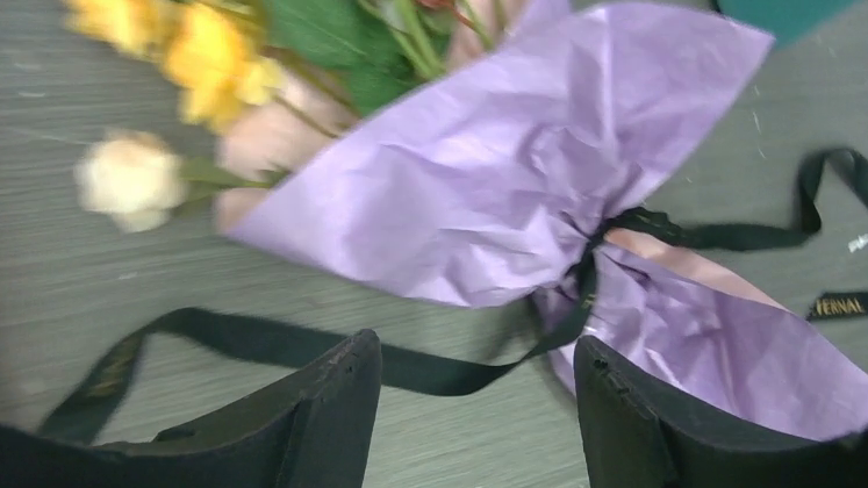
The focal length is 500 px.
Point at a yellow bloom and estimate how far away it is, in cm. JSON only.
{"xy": [214, 64], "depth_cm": 24.9}
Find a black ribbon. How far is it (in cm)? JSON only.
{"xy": [256, 339], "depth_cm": 28.6}
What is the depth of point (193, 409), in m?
0.277
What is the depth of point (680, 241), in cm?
31.2
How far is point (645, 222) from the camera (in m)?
0.301
